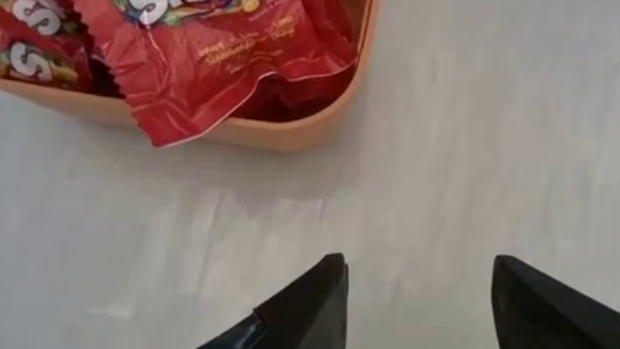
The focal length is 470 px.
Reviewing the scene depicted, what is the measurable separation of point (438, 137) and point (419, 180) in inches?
0.90

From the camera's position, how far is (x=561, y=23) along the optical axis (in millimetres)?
223

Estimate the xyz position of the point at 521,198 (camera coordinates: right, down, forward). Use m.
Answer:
(0.097, 0.011, 0.203)

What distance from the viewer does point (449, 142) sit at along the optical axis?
21.2cm

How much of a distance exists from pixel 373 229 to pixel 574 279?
0.093 meters

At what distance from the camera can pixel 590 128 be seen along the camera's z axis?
0.209m

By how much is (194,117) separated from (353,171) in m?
0.083

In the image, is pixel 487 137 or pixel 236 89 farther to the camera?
pixel 487 137

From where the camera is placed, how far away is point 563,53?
0.219 meters

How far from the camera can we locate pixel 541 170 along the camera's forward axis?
0.206m

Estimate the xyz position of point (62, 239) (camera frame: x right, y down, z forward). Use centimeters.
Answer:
(-10.6, 2.8, 21.2)

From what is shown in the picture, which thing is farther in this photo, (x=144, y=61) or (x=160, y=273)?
(x=160, y=273)

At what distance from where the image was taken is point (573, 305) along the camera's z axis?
7.1cm

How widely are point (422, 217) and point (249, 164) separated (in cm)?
8.2

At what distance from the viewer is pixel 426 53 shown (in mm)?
224

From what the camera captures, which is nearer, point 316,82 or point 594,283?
point 316,82

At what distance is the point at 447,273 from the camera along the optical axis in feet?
0.647
